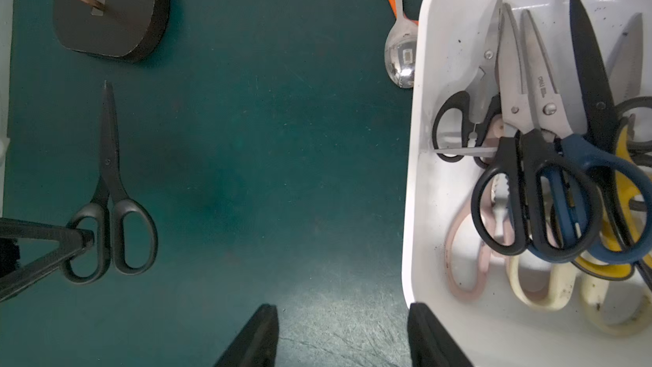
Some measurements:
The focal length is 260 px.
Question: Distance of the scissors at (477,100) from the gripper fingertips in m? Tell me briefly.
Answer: The gap from the gripper tips to the scissors at (477,100) is around 0.187 meters.

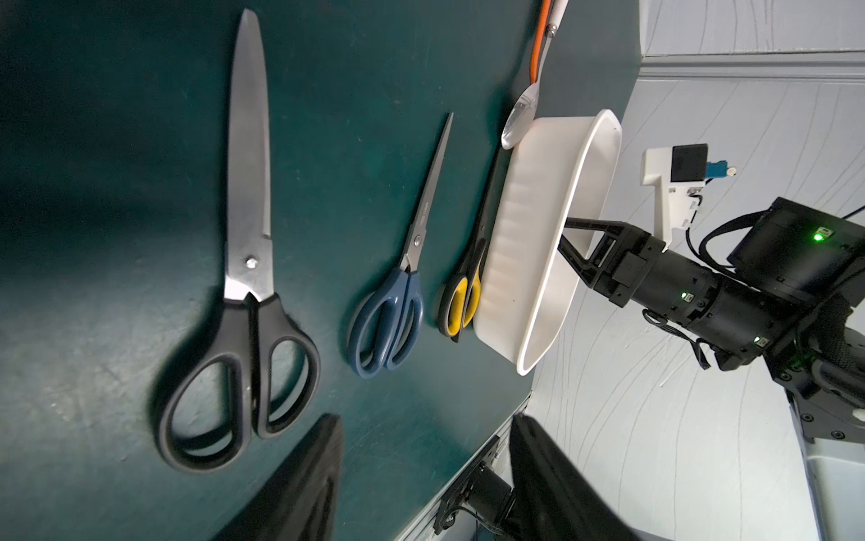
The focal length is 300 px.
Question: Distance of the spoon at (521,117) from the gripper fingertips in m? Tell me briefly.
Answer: The gap from the gripper tips to the spoon at (521,117) is around 0.234 meters.

